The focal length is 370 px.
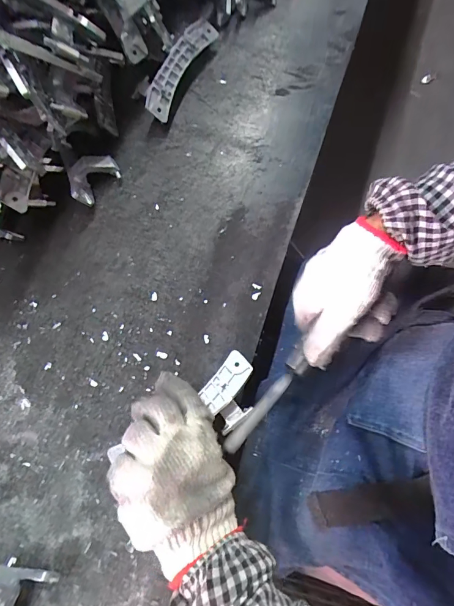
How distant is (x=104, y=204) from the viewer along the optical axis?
440 millimetres

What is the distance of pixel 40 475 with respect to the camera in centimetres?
36.3

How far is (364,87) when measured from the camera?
0.440m

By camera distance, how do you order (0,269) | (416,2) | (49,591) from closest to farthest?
1. (416,2)
2. (49,591)
3. (0,269)

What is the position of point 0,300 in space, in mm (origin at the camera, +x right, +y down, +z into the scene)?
(-255, -2, 419)

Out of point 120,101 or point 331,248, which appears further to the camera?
point 120,101

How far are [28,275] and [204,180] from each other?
9.15 inches

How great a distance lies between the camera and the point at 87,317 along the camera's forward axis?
410mm

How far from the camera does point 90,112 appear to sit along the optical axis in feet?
1.482

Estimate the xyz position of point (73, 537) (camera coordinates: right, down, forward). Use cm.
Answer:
(-14.5, 22.0, 35.1)

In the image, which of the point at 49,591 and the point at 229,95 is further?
the point at 229,95

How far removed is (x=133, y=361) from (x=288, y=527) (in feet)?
0.793

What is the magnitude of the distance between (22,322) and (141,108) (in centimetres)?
29.5

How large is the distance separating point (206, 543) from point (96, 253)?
30.9cm

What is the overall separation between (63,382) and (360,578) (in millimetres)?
363

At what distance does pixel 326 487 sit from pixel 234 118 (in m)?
0.449

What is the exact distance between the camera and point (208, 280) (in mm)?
423

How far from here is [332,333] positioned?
35.4cm

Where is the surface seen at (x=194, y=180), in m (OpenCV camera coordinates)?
(-0.040, -0.149, 0.452)

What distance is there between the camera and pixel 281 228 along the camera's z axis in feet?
1.428

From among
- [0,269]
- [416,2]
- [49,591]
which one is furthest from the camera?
[0,269]

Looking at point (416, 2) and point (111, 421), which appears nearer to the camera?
point (416, 2)

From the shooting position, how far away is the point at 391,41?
34.4 centimetres
